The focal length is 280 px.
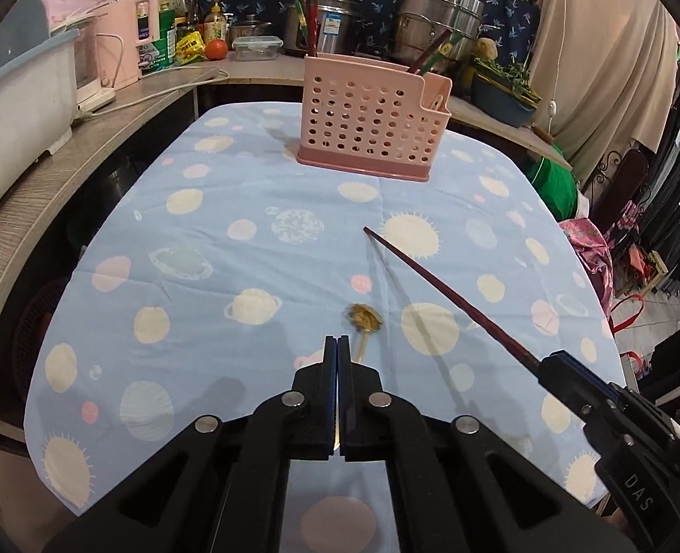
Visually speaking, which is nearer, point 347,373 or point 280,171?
point 347,373

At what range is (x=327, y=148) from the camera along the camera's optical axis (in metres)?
0.33

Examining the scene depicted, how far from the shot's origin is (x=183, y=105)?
482 millimetres

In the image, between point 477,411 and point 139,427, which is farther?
point 477,411

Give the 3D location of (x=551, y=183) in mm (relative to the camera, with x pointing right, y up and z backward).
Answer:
(774, 334, -764)

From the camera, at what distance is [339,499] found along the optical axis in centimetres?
13.9

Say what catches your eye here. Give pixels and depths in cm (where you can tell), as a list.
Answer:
- white tub (13, 125)
- blue planet-print tablecloth (226, 266): 23.4 cm
- thin gold spoon (363, 318): 22.2 cm
- curved wooden counter (63, 175)

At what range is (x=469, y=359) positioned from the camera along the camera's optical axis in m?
0.21

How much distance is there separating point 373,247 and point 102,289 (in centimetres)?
27.2

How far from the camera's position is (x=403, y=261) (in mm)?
267

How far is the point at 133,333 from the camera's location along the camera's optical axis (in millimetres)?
180

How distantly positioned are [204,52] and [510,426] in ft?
3.57

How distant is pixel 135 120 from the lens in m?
0.27

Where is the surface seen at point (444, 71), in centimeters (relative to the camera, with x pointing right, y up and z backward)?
(32.5, 63.1, -65.2)

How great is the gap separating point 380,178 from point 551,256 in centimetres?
27.4

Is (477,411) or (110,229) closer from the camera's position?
(477,411)

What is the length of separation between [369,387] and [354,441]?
0.076 ft

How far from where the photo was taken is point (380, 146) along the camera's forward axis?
0.32 meters
